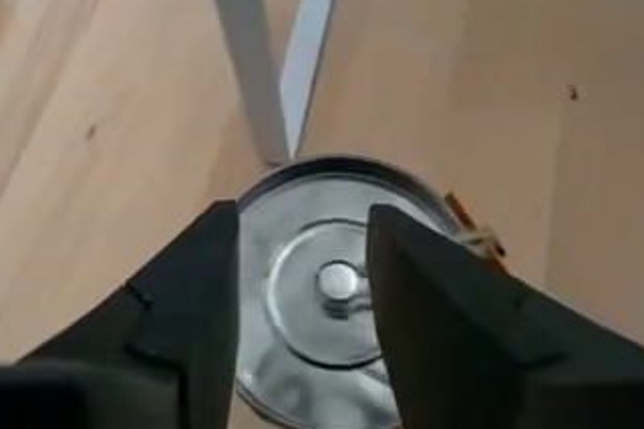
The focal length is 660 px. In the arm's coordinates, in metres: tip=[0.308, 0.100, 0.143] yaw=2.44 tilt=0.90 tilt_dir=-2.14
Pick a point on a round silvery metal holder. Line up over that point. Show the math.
Round silvery metal holder: pixel (333, 295)
Going straight down, the gripper lands at: (333, 332)
Offset right in the picture ≈ 0.001 m
Offset up in the picture ≈ 0.008 m
Picture right, in the arm's axes = (cos(yaw), sin(yaw)) = (cos(2.44), sin(2.44)) = (-0.764, 0.645)
Picture up, in the arm's axes = (-sin(yaw), cos(yaw)) = (-0.645, -0.764)
Move = offset right × picture right + offset up × picture up = 0.001 × (-0.764, 0.645) + 0.008 × (-0.645, -0.764) = (-0.006, -0.005) m
Target = tip + move = (0.308, 0.100) + (-0.006, -0.005) = (0.302, 0.095) m
Length of the move = √((-0.006)² + (-0.005)²) = 0.008 m
Lined up before the move (within 0.02 m)? 0.008 < 0.02, so yes
